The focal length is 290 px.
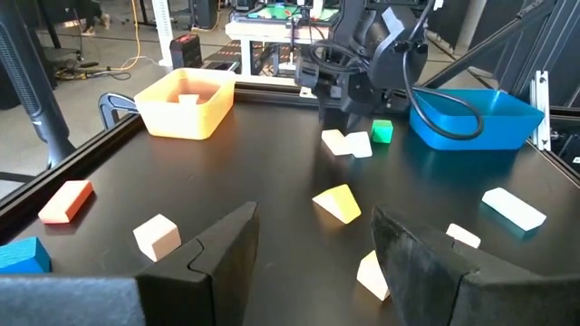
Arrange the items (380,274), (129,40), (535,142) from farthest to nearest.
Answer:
(129,40) > (535,142) > (380,274)

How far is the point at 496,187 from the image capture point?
413 millimetres

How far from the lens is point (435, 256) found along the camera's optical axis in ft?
0.223

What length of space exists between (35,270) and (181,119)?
0.912 ft

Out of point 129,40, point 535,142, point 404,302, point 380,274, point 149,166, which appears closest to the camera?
point 404,302

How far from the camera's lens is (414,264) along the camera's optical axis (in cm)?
7.7

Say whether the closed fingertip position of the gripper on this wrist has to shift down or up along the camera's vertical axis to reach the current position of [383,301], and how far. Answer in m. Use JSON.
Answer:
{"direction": "down", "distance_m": 0.105}

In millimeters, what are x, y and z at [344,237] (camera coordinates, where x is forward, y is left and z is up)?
(330, -59, -81)

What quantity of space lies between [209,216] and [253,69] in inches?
62.41

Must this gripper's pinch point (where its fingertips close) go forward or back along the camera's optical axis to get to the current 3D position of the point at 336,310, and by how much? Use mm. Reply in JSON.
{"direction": "forward", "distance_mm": 150}

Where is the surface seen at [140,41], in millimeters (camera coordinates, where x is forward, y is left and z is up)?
(4286, 2238, 1835)

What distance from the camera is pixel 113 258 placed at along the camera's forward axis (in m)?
0.297

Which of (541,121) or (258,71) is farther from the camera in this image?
(258,71)

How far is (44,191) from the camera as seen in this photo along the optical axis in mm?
364

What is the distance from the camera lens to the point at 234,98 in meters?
0.648

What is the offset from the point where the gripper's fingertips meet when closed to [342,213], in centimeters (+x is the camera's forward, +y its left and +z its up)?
(23.8, -4.9, -3.7)

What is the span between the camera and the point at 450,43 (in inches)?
140.61

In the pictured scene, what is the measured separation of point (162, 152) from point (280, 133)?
0.199 m

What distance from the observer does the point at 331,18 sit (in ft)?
5.307

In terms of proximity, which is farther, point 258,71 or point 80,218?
point 258,71

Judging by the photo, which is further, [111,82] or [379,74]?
[111,82]

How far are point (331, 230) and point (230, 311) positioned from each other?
27.7 centimetres

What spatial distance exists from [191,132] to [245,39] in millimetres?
1286

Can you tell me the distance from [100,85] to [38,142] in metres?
1.188

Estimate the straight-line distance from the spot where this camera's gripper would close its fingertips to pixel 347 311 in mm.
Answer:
190

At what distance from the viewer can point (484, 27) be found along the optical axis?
315.9 centimetres

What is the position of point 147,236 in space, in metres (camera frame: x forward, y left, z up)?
(0.284, 0.141, -0.069)
